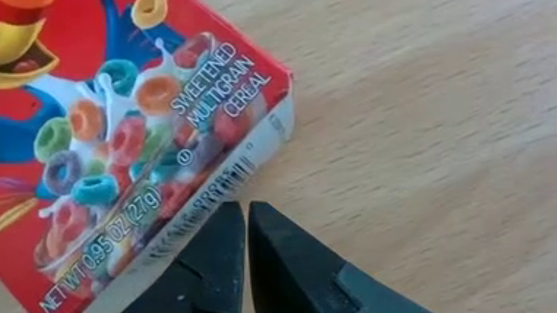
- how far away is the point at (x=275, y=249) from the camera in this shot
Roughly is fine.
- 0.08m.
- how about the point at (x=198, y=94), is it farther than 0.2m from the camera
- No.
- So which is further, the point at (x=171, y=106) or the point at (x=551, y=100)?
- The point at (x=551, y=100).
- Which lies at a shorter distance from the camera: the point at (x=453, y=176) or the point at (x=227, y=225)?
- The point at (x=227, y=225).
